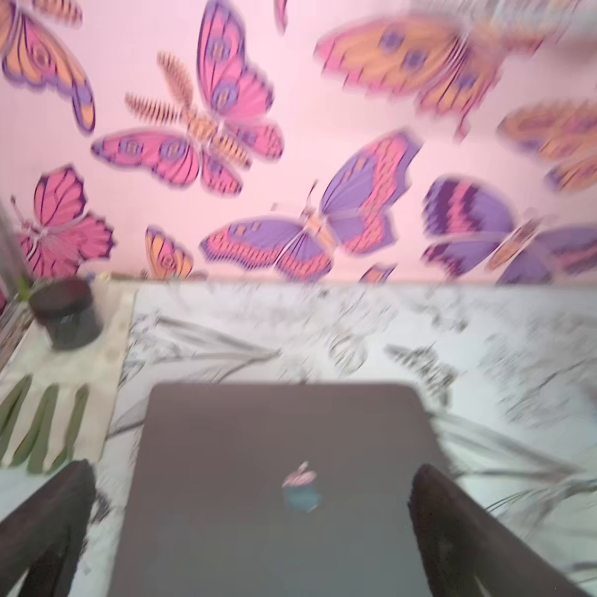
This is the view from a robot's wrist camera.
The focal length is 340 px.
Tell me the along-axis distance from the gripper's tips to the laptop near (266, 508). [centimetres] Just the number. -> 11.8
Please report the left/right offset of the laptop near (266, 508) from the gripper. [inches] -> 0.5 to the right
